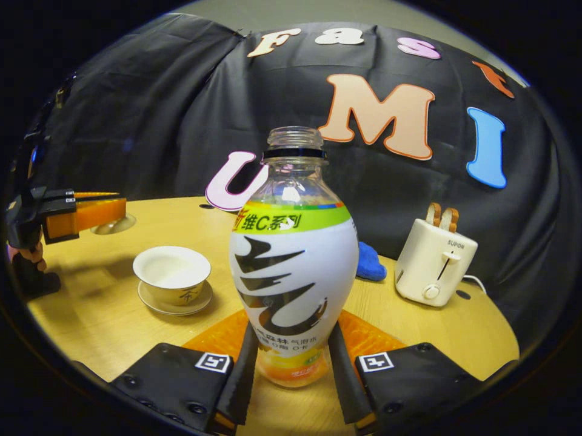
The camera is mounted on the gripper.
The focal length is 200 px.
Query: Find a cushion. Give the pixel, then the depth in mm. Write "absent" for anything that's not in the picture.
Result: absent
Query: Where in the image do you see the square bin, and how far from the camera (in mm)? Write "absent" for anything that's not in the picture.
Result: absent
Query: What's the straight distance from the toaster at x=433, y=261 over to pixel x=182, y=350? Measure in mm. Write "absent" for anything that's not in the picture.
Result: About 389 mm.
